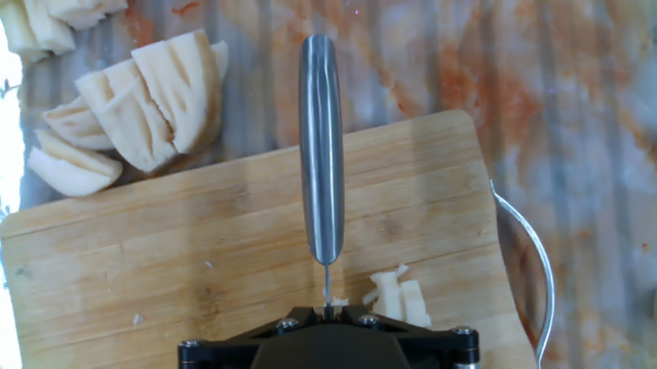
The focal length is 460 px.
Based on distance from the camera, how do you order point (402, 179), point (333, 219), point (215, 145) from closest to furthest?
point (333, 219) < point (402, 179) < point (215, 145)

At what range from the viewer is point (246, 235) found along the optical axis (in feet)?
1.03

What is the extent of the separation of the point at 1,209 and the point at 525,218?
37.9 cm

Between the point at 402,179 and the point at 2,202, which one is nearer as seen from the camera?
the point at 402,179

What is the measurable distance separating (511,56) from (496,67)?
13 millimetres

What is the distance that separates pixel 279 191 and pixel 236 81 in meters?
0.09

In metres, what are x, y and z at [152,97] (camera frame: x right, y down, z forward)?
(-0.118, -0.061, 0.305)

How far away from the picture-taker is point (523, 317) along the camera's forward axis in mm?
318

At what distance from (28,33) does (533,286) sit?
1.307ft

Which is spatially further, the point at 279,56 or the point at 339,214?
the point at 279,56

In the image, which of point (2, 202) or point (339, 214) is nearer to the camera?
point (339, 214)

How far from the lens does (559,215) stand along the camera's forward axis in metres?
0.32

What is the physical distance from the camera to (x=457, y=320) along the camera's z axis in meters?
0.30

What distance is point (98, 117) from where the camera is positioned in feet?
0.98

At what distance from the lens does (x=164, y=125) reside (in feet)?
1.02

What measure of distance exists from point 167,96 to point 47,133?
3.81 inches

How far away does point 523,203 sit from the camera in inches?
12.78

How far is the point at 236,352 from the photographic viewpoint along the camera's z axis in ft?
0.41

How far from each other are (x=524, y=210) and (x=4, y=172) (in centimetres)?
38.1

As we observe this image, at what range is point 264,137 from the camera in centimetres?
33.9

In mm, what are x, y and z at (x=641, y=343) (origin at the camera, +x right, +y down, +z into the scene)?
(209, 103, 313)

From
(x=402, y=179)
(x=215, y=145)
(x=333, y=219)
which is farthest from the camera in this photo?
(x=215, y=145)

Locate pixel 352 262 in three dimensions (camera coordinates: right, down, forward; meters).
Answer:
(0.014, 0.048, 0.310)
